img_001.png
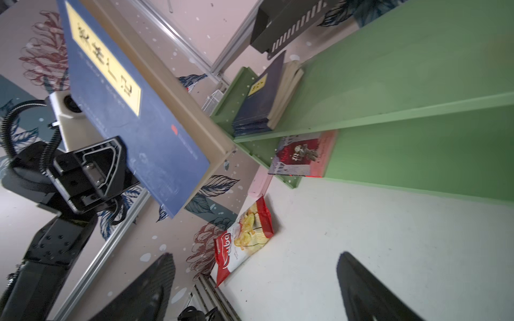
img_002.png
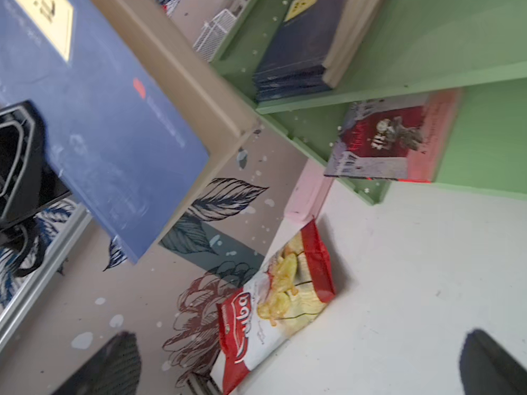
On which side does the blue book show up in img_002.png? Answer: left
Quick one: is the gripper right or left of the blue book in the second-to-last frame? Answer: right
